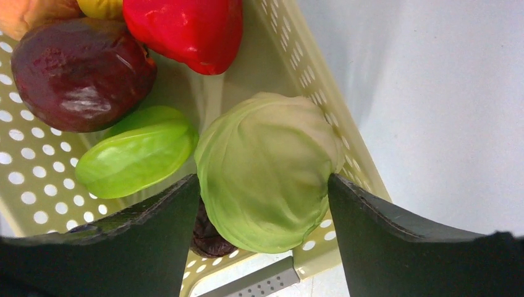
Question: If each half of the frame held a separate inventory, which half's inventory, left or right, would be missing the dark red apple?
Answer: right

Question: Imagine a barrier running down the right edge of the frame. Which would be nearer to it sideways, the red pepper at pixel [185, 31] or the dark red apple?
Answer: the red pepper

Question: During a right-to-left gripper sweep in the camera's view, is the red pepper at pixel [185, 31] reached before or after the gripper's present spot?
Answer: after

